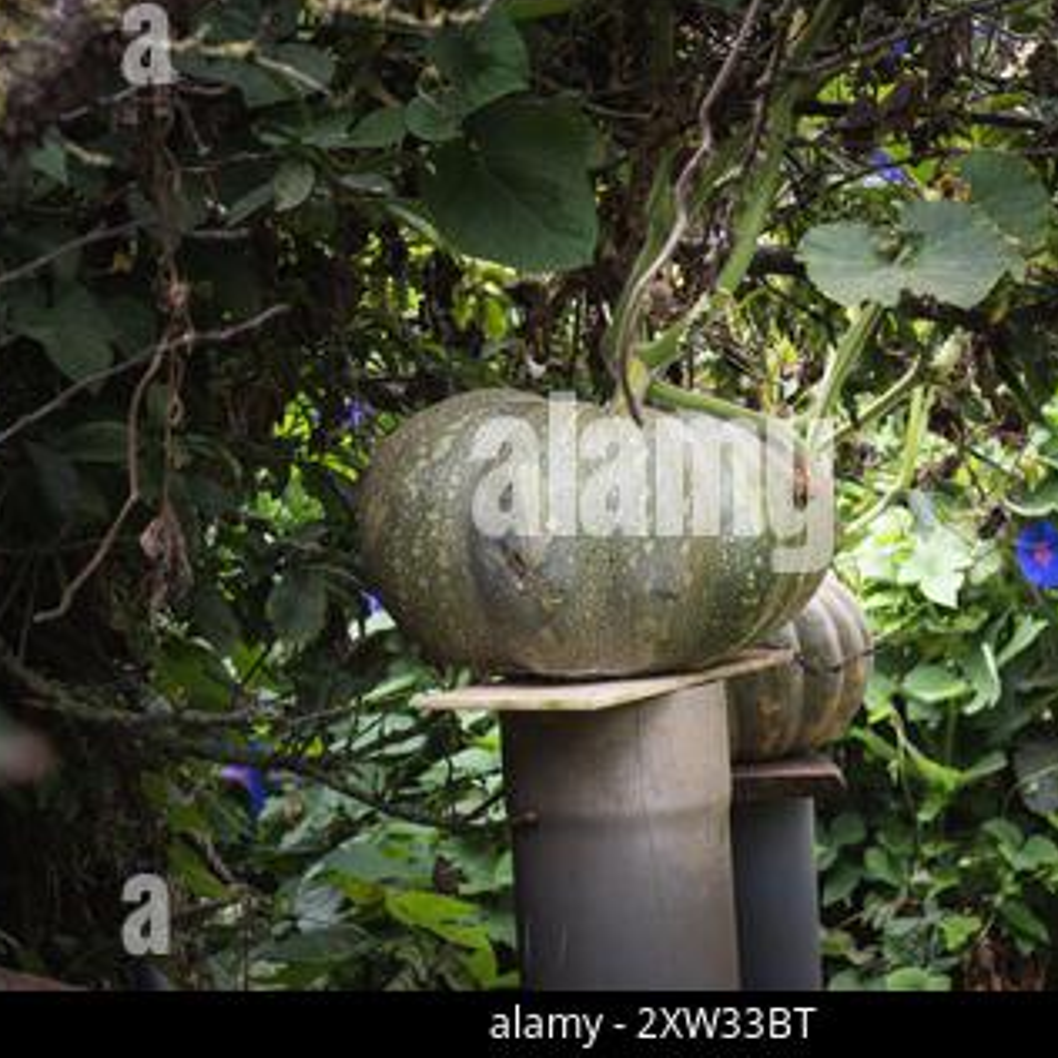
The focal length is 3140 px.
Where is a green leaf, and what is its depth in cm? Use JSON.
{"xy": [517, 185], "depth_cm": 231.4}
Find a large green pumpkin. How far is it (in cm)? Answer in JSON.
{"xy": [570, 570], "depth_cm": 228.0}
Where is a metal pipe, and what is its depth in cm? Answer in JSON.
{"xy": [624, 845], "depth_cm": 230.0}
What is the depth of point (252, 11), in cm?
220.9
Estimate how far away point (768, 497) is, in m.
2.323
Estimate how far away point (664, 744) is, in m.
2.317
